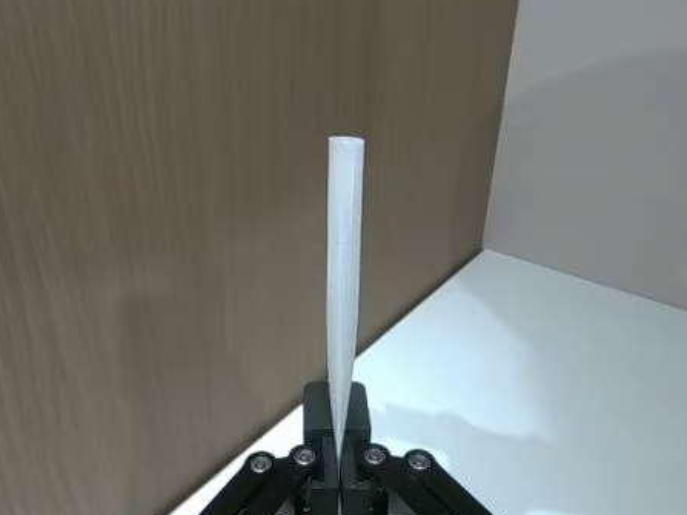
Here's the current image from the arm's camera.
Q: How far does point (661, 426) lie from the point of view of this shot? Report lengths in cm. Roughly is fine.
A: around 52 centimetres
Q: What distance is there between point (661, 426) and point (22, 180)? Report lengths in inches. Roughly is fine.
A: around 20 inches
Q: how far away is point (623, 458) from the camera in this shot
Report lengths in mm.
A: around 486 millimetres
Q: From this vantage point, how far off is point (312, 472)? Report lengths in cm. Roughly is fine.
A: around 15 centimetres
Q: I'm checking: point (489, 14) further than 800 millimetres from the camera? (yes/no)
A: no
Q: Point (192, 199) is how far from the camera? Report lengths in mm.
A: around 343 millimetres
